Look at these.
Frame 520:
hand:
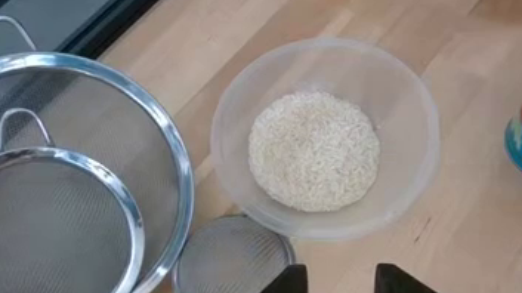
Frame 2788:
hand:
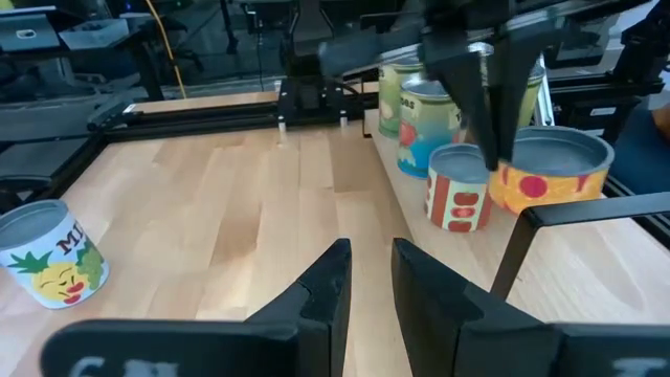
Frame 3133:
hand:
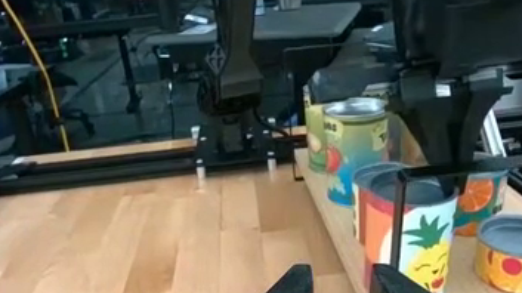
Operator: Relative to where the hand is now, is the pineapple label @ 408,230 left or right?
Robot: right
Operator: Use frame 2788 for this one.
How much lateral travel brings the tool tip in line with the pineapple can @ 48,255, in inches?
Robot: left 10.3 in
